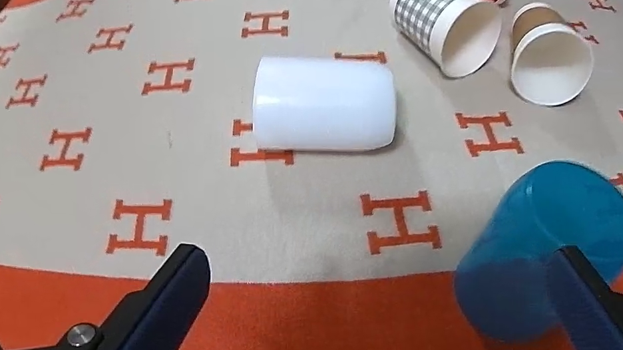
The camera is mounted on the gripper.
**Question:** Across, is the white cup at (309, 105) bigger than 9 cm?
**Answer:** no

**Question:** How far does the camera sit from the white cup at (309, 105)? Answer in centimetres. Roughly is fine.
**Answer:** It's 25 cm away.

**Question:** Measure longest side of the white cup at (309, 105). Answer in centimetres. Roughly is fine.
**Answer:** Roughly 9 cm at its longest.

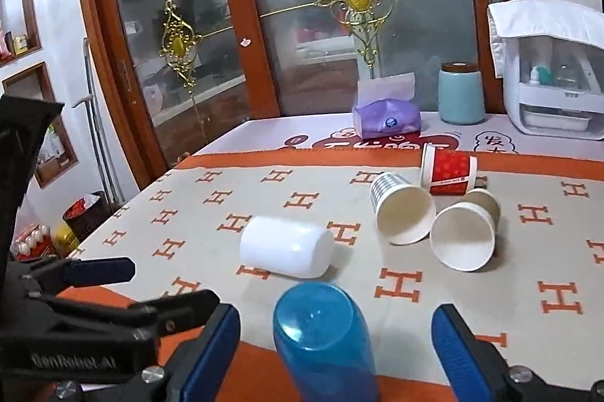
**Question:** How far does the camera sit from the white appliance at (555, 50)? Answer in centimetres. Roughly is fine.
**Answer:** It's 49 cm away.

